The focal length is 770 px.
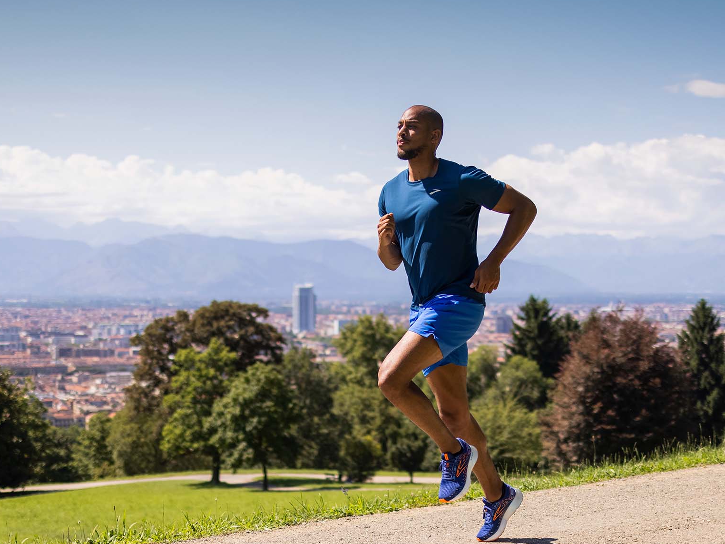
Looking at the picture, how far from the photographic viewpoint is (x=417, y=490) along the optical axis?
25.9 feet

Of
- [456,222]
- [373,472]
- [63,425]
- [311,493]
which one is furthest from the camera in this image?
[63,425]

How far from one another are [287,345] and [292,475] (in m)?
8.04

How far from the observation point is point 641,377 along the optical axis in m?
27.9

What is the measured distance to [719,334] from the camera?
58397mm

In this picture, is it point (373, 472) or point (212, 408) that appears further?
point (373, 472)

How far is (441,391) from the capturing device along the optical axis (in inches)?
191

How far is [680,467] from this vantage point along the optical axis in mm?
7911

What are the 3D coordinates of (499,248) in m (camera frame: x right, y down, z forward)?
(0.83, -0.14, 4.70)

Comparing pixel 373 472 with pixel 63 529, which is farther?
pixel 373 472

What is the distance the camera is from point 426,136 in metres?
4.81

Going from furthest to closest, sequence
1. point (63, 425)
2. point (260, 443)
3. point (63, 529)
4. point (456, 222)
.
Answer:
1. point (63, 425)
2. point (260, 443)
3. point (63, 529)
4. point (456, 222)

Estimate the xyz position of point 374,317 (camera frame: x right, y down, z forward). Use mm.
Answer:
(1039, 4044, 67173)

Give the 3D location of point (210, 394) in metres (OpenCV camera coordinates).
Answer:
(-7.59, 6.14, 37.68)

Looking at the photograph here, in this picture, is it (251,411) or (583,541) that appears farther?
(251,411)

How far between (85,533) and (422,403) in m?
3.10

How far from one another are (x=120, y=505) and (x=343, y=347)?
123 ft

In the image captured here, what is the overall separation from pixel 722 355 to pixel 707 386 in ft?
8.53

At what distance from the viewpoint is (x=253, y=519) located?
6080 mm

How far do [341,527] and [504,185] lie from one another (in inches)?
112

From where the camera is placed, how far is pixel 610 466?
828cm

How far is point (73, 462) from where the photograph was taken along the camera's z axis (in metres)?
56.7

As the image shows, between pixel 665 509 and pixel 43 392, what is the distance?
80992 mm
